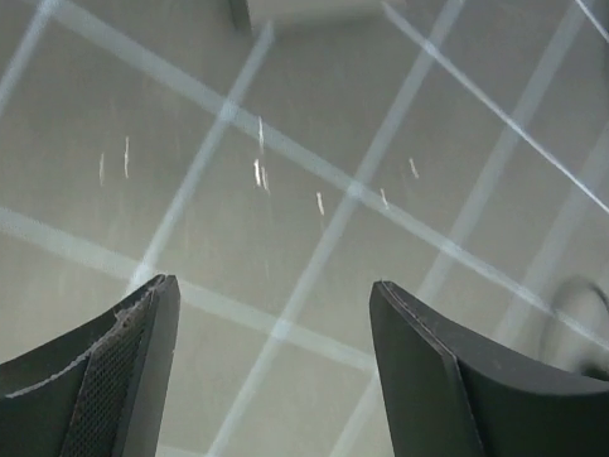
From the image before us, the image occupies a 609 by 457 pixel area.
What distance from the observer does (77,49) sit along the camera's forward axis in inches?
9.68

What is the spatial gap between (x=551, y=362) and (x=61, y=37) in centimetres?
48.9

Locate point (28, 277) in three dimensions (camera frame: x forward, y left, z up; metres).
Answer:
(0.259, 0.149, -0.026)

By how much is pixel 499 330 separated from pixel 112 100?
362 mm

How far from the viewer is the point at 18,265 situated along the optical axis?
10.07 inches

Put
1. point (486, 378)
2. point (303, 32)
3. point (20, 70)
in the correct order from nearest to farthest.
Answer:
1. point (486, 378)
2. point (20, 70)
3. point (303, 32)

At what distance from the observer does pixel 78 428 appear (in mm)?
77

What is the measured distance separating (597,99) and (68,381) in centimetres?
46.9

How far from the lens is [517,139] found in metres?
0.395

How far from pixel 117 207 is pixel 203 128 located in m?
0.066

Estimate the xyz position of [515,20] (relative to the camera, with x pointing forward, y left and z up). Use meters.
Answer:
(0.368, -0.154, 0.152)

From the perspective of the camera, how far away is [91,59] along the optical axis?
0.250 m

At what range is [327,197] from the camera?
1.087ft

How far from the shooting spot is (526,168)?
407 millimetres

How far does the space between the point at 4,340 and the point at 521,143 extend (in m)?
0.384

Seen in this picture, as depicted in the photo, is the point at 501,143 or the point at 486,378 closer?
the point at 486,378

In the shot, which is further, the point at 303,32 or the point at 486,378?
the point at 303,32

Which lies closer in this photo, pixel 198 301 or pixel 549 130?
pixel 198 301

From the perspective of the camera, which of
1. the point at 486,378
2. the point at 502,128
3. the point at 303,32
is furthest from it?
the point at 502,128

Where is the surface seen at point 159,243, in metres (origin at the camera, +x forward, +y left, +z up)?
(0.288, 0.085, -0.009)

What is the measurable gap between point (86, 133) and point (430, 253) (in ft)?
0.838

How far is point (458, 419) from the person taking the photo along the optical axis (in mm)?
81

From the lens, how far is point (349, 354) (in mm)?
371
